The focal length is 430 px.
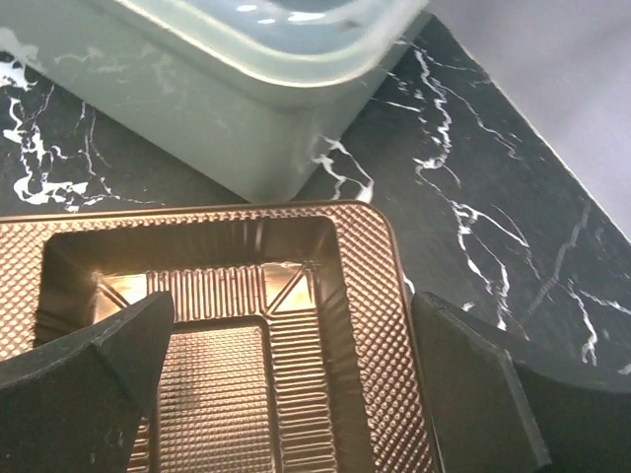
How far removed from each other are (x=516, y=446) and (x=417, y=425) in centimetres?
6.4

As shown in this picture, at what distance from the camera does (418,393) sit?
5.33 inches

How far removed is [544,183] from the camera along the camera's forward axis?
234 millimetres

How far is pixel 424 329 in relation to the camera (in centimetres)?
11.6

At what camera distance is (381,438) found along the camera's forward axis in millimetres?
129

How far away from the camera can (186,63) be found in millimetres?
123

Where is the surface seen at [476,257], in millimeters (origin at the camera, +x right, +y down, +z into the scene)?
(78, 10, 211)

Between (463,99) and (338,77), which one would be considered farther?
(463,99)

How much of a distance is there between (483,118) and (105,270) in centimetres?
20.9

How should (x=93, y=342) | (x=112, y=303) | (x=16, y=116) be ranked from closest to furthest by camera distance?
(x=93, y=342), (x=112, y=303), (x=16, y=116)

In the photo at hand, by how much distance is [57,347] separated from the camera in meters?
0.082

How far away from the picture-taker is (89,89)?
7.14 inches

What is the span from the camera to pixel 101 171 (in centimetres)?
19.5

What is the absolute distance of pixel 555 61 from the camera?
0.244 metres

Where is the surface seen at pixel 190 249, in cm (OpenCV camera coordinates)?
(-4.8, 0.5, 16.2)

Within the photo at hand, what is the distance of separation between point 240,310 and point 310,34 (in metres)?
0.115

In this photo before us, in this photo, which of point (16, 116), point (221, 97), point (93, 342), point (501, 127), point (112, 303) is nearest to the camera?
point (93, 342)

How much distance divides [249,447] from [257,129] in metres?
0.118

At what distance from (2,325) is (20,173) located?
97mm

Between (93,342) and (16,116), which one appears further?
(16,116)

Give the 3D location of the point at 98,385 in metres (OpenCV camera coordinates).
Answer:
(-0.044, 0.030, 0.084)

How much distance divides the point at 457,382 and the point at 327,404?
85 millimetres

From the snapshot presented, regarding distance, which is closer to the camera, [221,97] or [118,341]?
[118,341]
